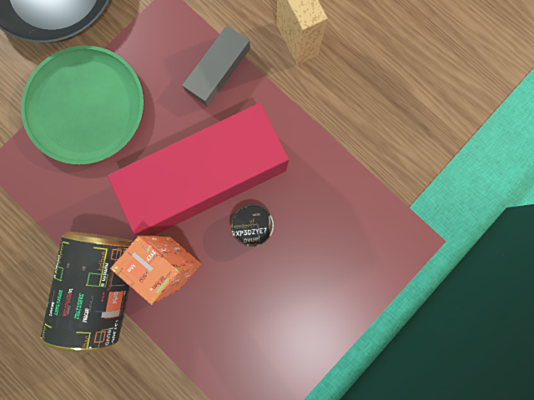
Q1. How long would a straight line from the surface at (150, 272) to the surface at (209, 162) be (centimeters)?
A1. 12.1

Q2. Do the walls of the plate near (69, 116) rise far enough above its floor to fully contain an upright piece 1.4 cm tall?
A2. Nope

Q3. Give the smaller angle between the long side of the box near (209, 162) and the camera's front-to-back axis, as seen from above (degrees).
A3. 67

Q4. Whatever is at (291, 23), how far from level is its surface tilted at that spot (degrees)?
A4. 90

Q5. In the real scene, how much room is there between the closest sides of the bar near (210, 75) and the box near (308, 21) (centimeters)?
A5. 4.2

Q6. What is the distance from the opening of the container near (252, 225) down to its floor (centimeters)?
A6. 1.5

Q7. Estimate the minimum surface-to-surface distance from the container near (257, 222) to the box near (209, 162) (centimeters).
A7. 1.7

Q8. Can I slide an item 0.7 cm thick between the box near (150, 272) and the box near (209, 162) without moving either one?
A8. Yep

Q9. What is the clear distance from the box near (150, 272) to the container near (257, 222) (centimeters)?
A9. 5.0

